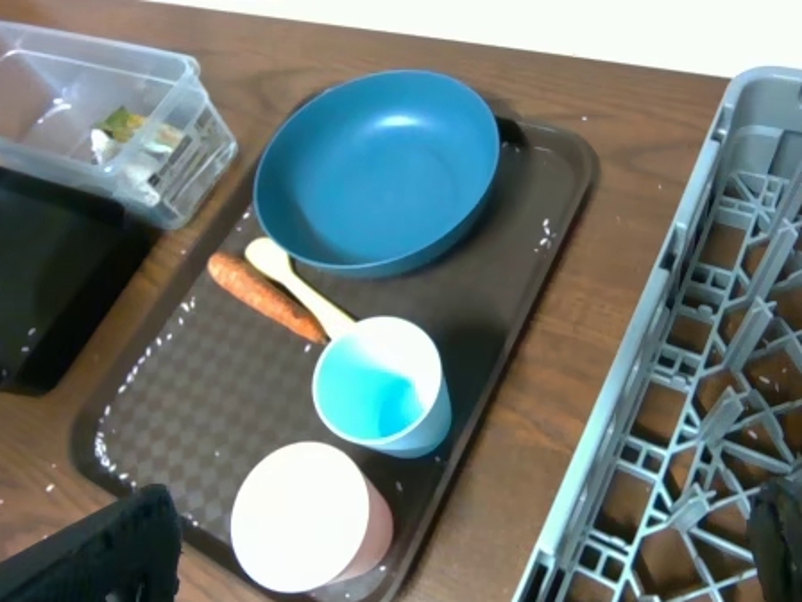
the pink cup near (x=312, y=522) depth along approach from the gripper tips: 16 cm
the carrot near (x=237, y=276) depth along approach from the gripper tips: 36 cm
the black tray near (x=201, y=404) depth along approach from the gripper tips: 31 cm
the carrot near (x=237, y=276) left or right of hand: Left
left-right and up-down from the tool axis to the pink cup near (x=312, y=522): Left by 8 cm; down by 15 cm
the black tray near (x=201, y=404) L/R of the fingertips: Left
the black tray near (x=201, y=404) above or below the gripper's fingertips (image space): Above
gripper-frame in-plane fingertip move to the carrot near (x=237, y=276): Left by 18 cm; down by 9 cm
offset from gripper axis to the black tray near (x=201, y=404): Left by 20 cm; down by 17 cm
